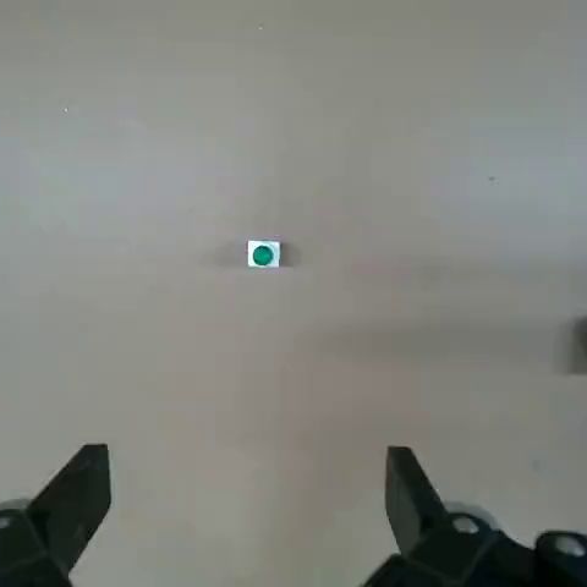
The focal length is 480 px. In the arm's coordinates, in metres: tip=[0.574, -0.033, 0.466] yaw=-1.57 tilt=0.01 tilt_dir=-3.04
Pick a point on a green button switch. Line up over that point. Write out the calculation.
Green button switch: pixel (263, 254)
Spot straight below the gripper: (275, 289)
Error right in the image ≈ -0.013 m
Error up in the image ≈ 0.046 m
Image right, in the arm's axes = (cos(yaw), sin(yaw)) = (cos(-1.57), sin(-1.57)) = (0.001, -1.000)
Image up, in the arm's axes = (-sin(yaw), cos(yaw)) = (1.000, 0.001)
Move = error right × image right + error up × image up = -0.013 × (0.001, -1.000) + 0.046 × (1.000, 0.001) = (0.046, 0.013) m
Target = tip + move = (0.574, -0.033) + (0.046, 0.013) = (0.620, -0.020) m
Length of the move = √(0.046² + 0.013²) = 0.048 m
Lined up before the move (within 0.02 m)? 0.048 ≥ 0.02, so no
